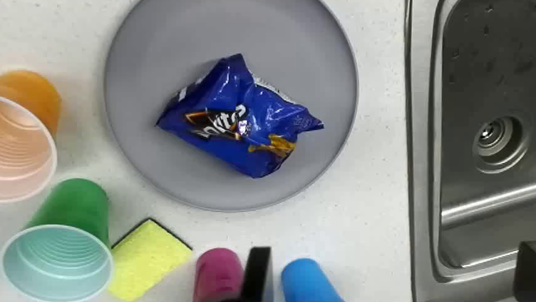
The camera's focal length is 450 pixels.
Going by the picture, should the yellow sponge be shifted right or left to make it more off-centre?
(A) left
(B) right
A
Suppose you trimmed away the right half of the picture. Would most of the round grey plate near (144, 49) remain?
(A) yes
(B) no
A
